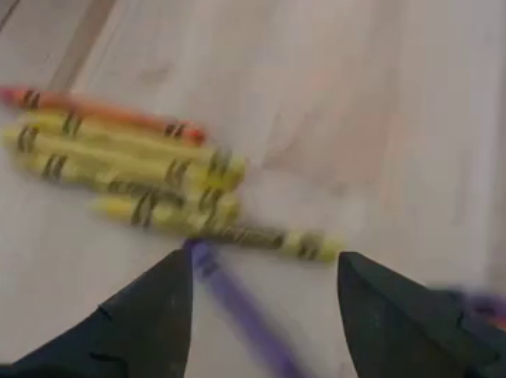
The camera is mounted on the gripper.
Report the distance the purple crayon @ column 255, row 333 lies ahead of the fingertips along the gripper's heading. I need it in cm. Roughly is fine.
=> 3 cm
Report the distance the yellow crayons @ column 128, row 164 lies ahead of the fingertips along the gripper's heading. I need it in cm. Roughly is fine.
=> 7 cm
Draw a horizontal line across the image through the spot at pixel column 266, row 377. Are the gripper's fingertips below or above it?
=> Above
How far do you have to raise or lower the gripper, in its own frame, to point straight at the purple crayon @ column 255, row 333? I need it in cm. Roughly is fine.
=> Down: 4 cm
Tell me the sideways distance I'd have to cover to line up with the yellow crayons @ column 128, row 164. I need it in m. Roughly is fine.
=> Left: 0.05 m
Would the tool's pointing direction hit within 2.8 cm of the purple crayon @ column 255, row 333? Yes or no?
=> No
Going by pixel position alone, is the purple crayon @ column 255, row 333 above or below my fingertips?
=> Below
